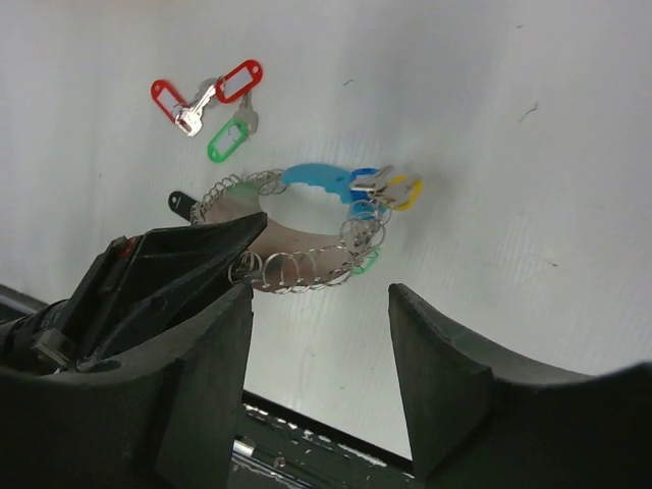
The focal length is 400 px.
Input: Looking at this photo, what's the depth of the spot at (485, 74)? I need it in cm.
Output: 28.5cm
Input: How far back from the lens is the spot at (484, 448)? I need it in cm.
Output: 6.4cm
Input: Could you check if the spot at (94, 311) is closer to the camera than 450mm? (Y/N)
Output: Y
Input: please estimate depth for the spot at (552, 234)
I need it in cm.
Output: 28.8cm
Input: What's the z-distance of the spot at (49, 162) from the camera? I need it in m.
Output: 0.440m
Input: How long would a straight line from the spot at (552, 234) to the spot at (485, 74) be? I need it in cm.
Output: 12.6cm
